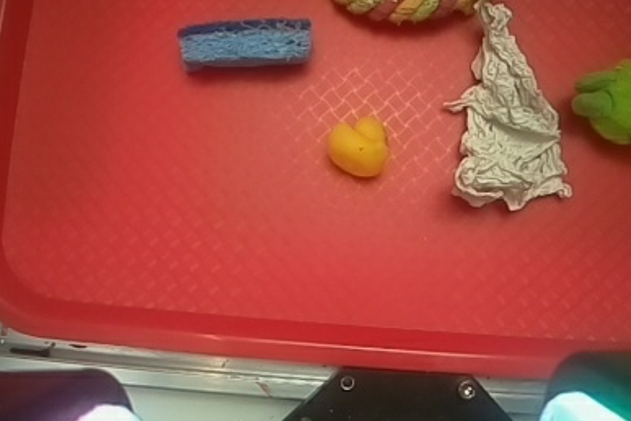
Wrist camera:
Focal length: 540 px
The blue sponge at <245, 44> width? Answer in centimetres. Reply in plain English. In reality, the blue sponge at <245, 44> is 2.5 cm wide.
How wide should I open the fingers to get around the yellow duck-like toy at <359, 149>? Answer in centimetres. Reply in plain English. The width across the yellow duck-like toy at <359, 149> works out to 3.2 cm.
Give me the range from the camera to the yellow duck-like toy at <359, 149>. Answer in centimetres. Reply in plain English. The distance from the camera to the yellow duck-like toy at <359, 149> comes out to 27.9 cm.
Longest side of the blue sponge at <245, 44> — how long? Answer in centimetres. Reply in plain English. Measured along its longest side, the blue sponge at <245, 44> is about 7.0 cm.
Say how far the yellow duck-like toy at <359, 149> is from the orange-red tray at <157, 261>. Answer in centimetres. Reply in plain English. The real-world distance between the yellow duck-like toy at <359, 149> and the orange-red tray at <157, 261> is approximately 12.6 cm.
